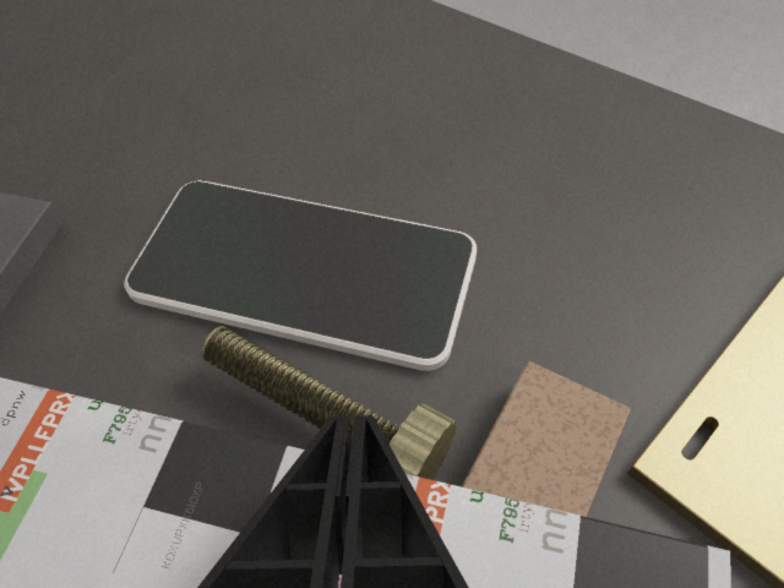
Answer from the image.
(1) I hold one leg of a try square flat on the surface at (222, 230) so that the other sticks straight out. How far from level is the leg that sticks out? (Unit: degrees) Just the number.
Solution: 90
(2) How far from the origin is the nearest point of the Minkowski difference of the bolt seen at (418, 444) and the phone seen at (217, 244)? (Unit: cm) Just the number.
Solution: 1.5
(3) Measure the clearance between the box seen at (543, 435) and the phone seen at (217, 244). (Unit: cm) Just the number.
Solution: 3.1
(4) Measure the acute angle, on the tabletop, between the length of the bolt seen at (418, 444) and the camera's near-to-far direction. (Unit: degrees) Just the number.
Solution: 56
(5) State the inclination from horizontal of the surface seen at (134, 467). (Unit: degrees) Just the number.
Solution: 0
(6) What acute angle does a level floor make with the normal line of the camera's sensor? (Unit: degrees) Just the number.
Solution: 56
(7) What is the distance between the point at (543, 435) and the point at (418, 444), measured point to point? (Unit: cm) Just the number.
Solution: 4.9
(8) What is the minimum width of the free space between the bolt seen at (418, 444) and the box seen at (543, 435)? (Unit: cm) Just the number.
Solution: 1.2
